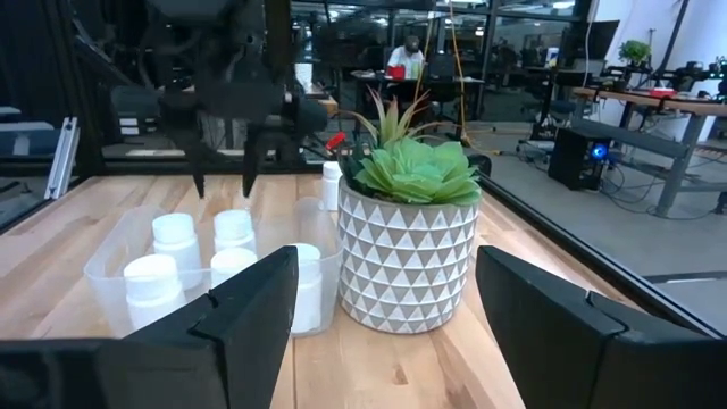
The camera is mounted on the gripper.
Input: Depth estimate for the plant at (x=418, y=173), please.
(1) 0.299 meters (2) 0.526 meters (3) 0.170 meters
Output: 1
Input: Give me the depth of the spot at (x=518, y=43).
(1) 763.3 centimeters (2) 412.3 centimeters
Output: 2
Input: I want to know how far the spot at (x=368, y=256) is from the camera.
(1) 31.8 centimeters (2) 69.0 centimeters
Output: 1
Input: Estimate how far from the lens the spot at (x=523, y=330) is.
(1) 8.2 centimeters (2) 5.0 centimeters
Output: 1
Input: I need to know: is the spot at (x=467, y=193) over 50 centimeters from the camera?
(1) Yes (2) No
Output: 2
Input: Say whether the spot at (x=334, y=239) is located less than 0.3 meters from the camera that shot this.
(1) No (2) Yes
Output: 1
